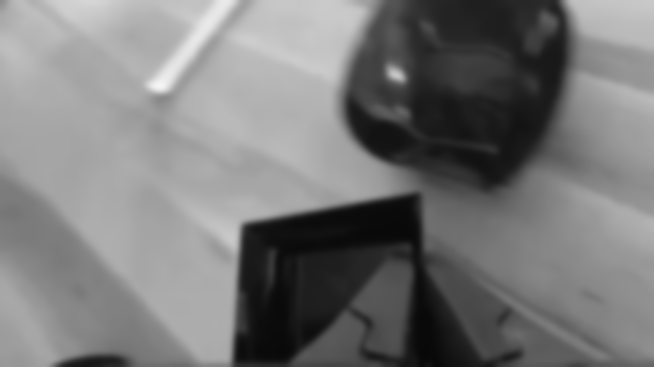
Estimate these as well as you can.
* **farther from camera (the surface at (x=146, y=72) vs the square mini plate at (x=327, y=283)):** The surface at (x=146, y=72)
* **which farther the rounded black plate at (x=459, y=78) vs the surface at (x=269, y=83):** The surface at (x=269, y=83)
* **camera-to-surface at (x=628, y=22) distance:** 17 cm
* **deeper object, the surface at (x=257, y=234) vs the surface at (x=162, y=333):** The surface at (x=162, y=333)
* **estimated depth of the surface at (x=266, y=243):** 13 cm
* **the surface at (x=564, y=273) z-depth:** 14 cm
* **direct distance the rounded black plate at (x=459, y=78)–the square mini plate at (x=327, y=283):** 9 cm
